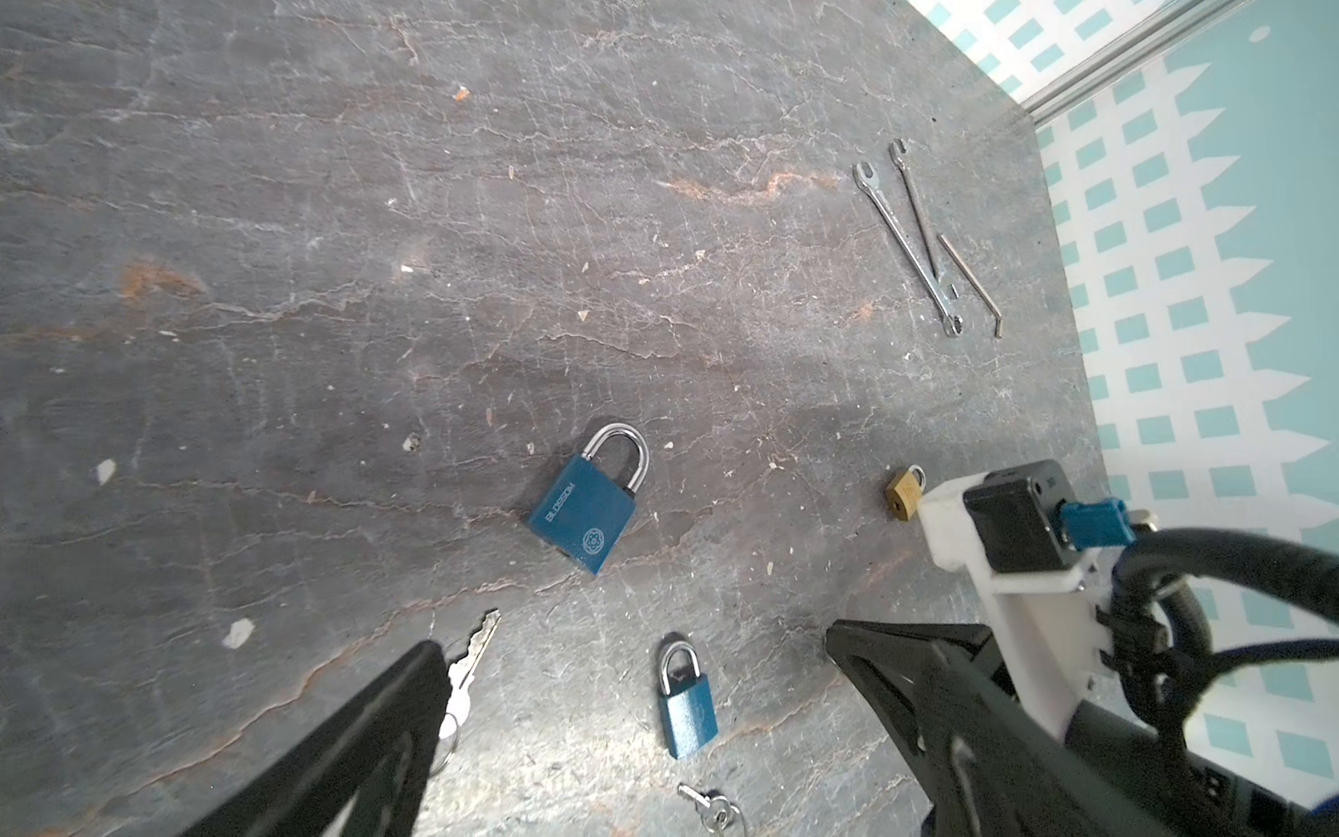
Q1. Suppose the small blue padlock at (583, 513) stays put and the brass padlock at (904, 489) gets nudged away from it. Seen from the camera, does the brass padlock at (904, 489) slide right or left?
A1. Right.

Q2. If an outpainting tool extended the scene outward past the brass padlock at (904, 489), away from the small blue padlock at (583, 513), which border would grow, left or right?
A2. Right.

